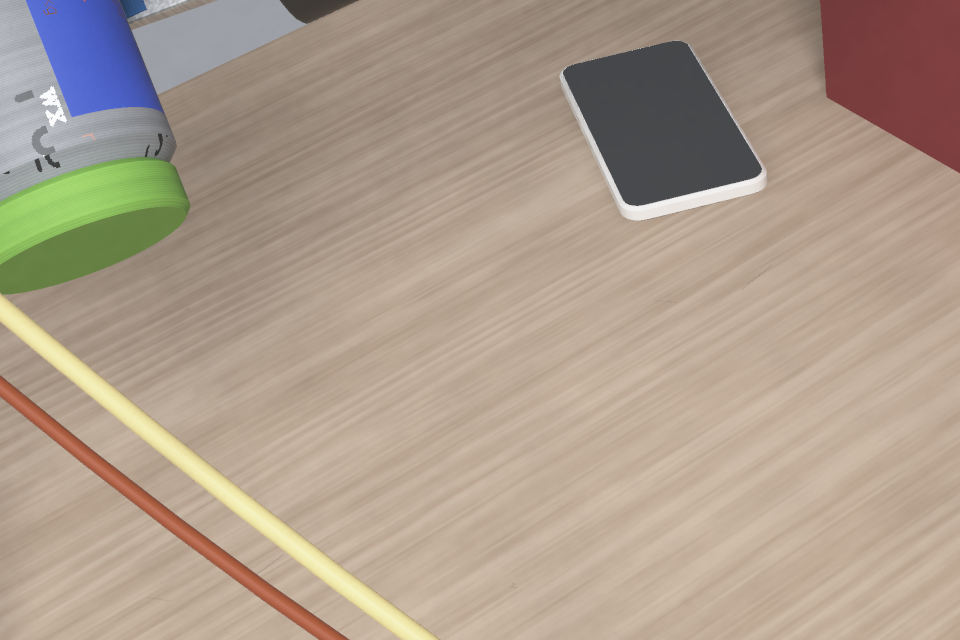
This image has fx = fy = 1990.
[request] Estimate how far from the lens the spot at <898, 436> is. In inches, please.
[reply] 29.6 inches
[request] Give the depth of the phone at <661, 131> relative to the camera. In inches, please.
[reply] 36.9 inches
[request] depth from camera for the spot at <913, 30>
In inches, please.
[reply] 34.3 inches
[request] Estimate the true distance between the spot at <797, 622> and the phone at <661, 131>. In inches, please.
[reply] 12.6 inches
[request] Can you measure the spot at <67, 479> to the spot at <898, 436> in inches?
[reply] 13.1 inches
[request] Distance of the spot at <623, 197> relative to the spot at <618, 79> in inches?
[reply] 4.2 inches
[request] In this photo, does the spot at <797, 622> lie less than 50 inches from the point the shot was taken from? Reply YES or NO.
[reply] YES
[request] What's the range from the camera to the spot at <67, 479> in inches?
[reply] 32.0 inches
